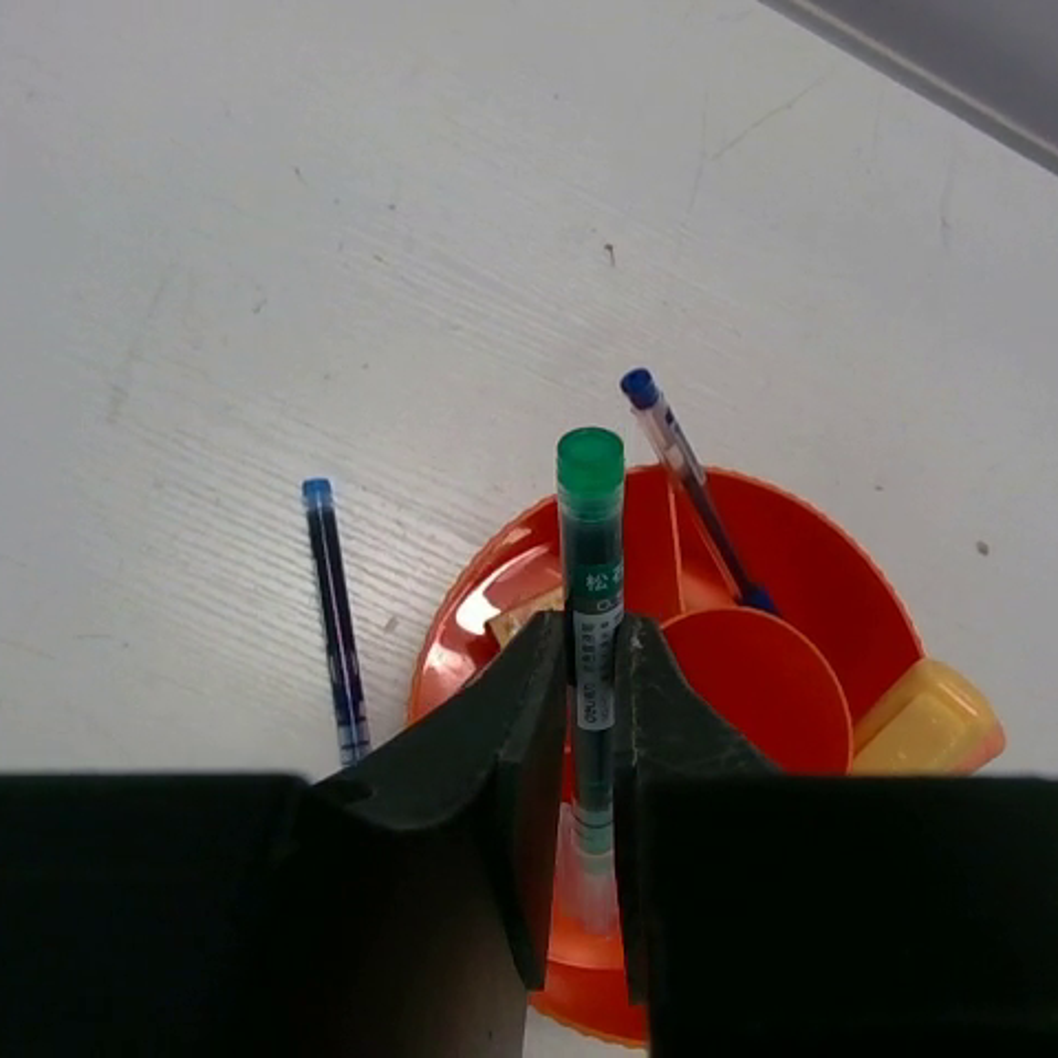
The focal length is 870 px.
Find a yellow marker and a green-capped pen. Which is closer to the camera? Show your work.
Yellow marker: pixel (929, 724), depth ≈ 20.9 cm
Green-capped pen: pixel (589, 530), depth ≈ 12.3 cm
Depths: 12.3 < 20.9
Answer: green-capped pen
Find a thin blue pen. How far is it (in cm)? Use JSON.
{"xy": [336, 618], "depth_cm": 29.6}
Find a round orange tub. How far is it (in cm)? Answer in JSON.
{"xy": [818, 552], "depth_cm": 26.0}
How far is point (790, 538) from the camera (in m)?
0.26
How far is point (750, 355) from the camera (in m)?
0.37
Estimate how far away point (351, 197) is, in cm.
33.6
